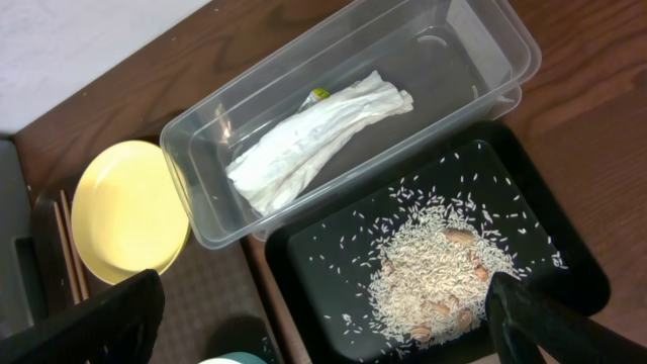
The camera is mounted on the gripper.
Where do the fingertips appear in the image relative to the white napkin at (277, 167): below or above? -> The fingertips appear below the white napkin at (277, 167) in the image.
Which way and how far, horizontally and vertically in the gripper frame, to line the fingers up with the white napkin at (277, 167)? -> Move the gripper 4.8 cm left and 6.1 cm down.
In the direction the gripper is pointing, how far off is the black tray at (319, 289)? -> 21.0 cm or so.
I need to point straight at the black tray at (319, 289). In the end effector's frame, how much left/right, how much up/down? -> Aligning the claw with the black tray at (319, 289) in the gripper frame takes 0.2 cm left and 19.1 cm down.
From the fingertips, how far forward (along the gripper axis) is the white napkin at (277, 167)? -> I'd say 25.1 cm.
